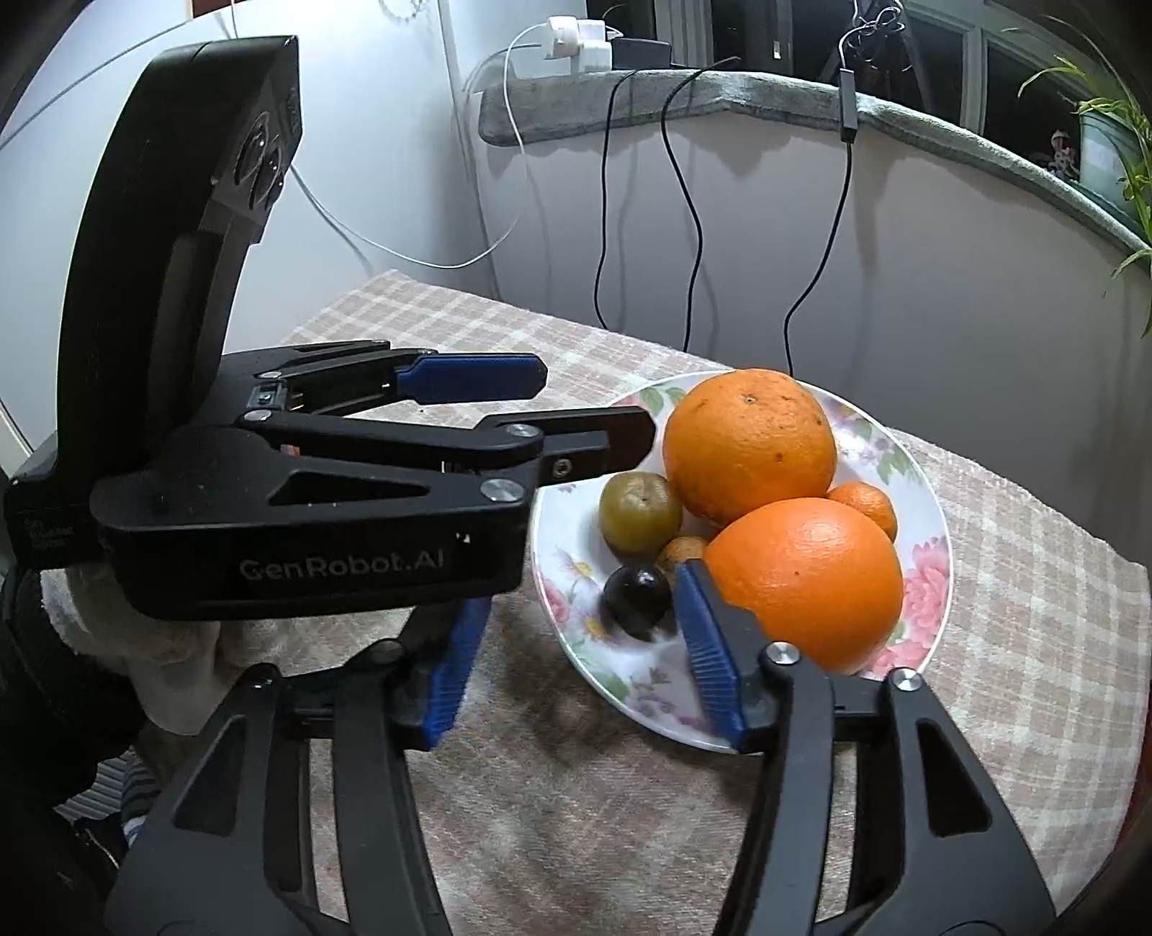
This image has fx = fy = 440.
The physical width of the small dark round fruit at x=638, y=596 comes out to 2.3cm.
